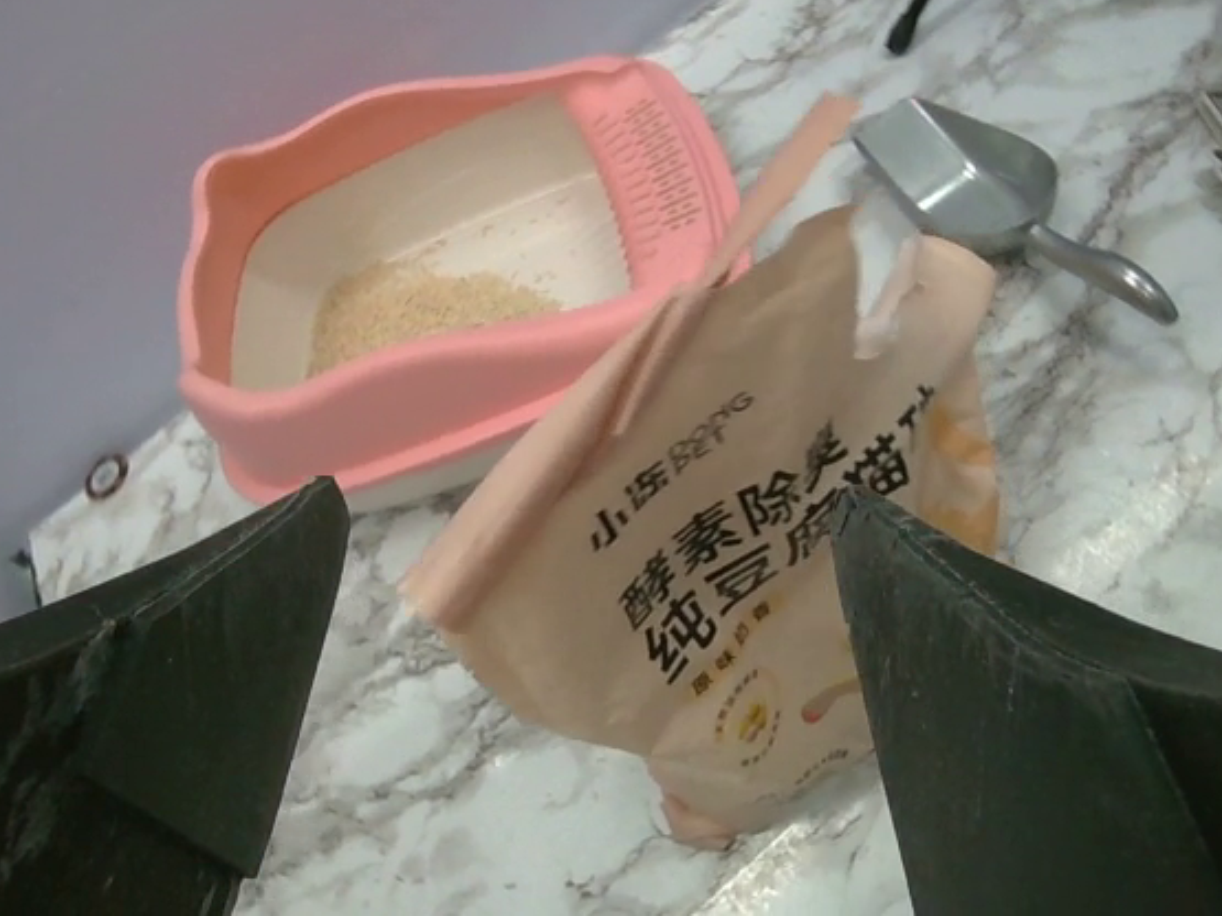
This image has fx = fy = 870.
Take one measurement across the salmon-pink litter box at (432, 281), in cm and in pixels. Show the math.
Physical span ≈ 34.3 cm
Edge pixels: (182, 385), (725, 160)
Span in pixels = √((725 - 182)² + (385 - 160)²) = 588 px
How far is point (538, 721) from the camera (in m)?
0.277
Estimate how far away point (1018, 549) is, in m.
0.448
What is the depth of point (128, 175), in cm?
58.7
